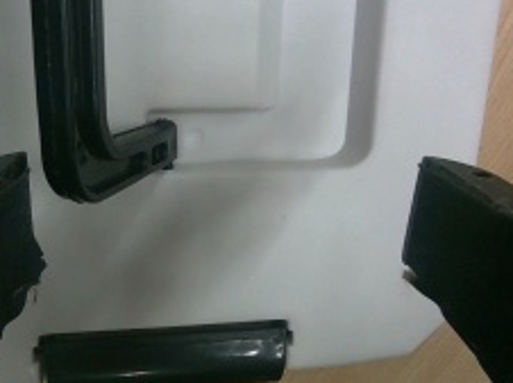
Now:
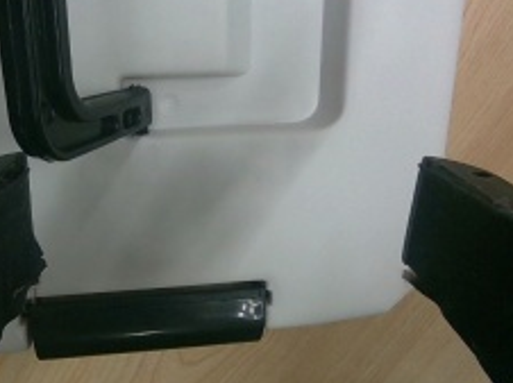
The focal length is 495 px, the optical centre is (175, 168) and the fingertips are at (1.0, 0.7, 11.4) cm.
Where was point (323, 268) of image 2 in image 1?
[346, 308]
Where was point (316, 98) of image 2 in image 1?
[343, 135]
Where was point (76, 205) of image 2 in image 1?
[95, 241]
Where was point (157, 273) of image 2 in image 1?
[175, 310]
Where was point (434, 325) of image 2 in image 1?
[452, 364]
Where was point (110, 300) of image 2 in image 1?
[125, 338]
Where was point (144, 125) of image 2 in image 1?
[169, 160]
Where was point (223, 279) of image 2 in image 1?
[243, 318]
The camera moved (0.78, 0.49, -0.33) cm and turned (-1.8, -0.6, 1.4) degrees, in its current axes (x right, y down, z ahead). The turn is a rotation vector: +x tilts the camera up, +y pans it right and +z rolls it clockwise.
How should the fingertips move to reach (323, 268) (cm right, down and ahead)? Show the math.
Same point in image 1: (346, 308)
Lens distortion: small
Without the rotation = (346, 308) rotated by (1.8, 0.6, -1.4) degrees = (354, 288)
Parallax in x = 354 − 323 = 31 px
Pixels from centre = 354 − 175 = 179 px
Depth = (focal length × move right − pixels from centre × move ahead) / parallax = (495 × 0.78 − 179 × (-0.33)) / 31 = (386.1 − (-59.07)) / 31 = 445.17 / 31 = 14.4 cm
Right of the camera = (x − centre x) × depth / focal length = (323 − 175) × 14.4 / 495 = 4.3 cm
Down from the camera = (y − centre y) × depth / focal length = (268 − 168) × 14.4 / 495 = 2.9 cm
From the fingertips = (right, down, depth) − fingertips = (4.3, 2.9, 14.4) − (1.0, 0.7, 11.4) = (3.3, 2.2, 3.0) cm
Would closing now pinch that exact spot? no
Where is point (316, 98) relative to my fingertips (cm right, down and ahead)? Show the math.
Same point in image 1: (343, 135)
Lens distortion: small
Without the rotation = (343, 135) rotated by (1.8, 0.6, -1.4) degrees = (348, 115)
Parallax in x = 348 − 316 = 32 px
Pixels from centre = 348 − 175 = 173 px
Depth = (focal length × move right − pixels from centre × move ahead) / parallax = (495 × 0.78 − 173 × (-0.33)) / 32 = (386.1 − (-57.09)) / 32 = 443.19 / 32 = 13.8 cm
Right of the camera = (x − centre x) × depth / focal length = (316 − 175) × 13.8 / 495 = 3.9 cm
Down from the camera = (y − centre y) × depth / focal length = (98 − 168) × 13.8 / 495 = -2.0 cm
From the fingertips = (right, down, depth) − fingertips = (3.9, -2.0, 13.8) − (1.0, 0.7, 11.4) = (2.9, -2.7, 2.4) cm
Would closing now pinch that exact spot? no
